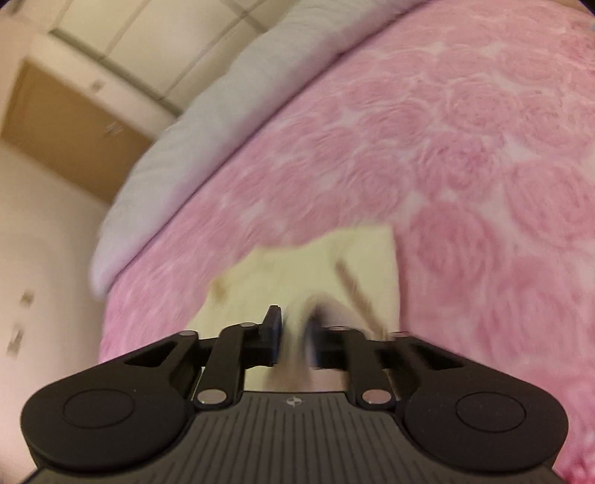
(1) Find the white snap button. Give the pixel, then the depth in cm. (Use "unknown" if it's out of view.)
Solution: unknown
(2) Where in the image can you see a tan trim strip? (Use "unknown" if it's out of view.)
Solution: (x=356, y=293)
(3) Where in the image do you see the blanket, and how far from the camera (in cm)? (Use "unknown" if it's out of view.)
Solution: (x=464, y=148), 29.7 centimetres
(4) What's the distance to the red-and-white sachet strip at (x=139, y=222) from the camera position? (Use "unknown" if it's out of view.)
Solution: unknown
